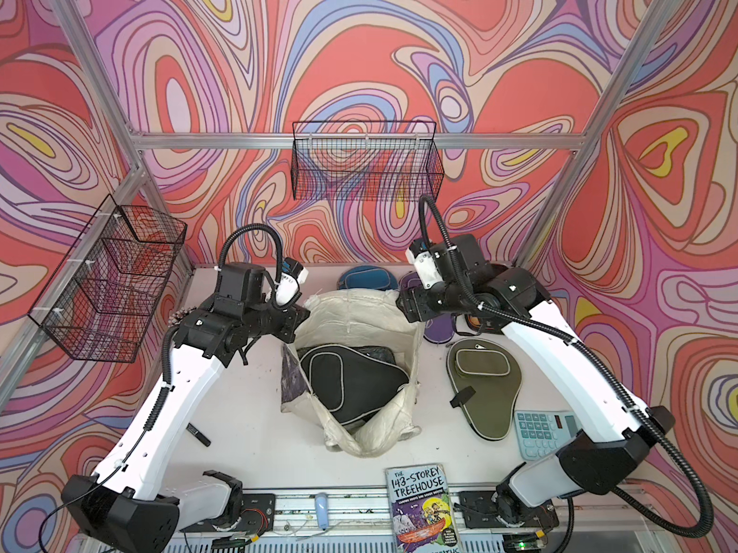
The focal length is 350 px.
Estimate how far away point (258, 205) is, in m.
1.078
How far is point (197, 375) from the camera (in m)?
0.447
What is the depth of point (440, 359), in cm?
98.8
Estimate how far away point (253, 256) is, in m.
1.234
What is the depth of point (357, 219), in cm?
112.7
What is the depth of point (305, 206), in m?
1.081
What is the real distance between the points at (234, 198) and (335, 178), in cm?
31.8
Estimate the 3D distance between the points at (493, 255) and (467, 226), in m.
0.193
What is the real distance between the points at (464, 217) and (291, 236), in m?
0.577
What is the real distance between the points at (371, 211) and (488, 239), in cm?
43.0
